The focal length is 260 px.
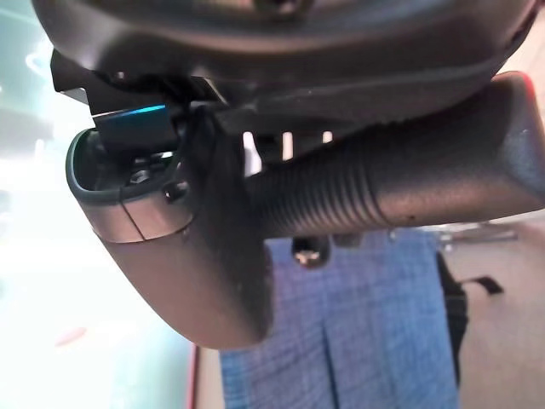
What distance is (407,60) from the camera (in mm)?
43

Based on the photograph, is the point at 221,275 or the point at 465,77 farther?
the point at 221,275

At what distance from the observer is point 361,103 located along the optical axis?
2.08 inches

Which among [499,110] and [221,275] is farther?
[221,275]

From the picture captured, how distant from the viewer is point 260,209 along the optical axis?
0.256 ft

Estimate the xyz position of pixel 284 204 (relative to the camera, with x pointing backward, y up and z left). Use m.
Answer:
(-0.075, 0.002, -0.004)

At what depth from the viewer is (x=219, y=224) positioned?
65 millimetres

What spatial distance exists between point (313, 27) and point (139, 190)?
0.146 ft

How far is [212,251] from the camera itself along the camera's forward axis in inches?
2.61

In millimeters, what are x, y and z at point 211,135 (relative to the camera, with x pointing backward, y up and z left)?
(-64, 19, 15)

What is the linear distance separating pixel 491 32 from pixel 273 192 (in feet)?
0.179

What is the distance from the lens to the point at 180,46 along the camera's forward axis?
4.2 centimetres

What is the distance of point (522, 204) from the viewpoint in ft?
0.175

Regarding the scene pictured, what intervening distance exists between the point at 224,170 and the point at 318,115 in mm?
27

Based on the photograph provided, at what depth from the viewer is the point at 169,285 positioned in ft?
0.239

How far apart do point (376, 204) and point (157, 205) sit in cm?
5.2

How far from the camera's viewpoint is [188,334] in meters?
0.091

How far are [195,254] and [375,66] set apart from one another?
0.055 meters

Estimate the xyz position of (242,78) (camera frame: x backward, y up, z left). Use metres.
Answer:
(-0.048, 0.025, 0.005)

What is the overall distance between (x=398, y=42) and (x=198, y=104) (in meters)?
0.042
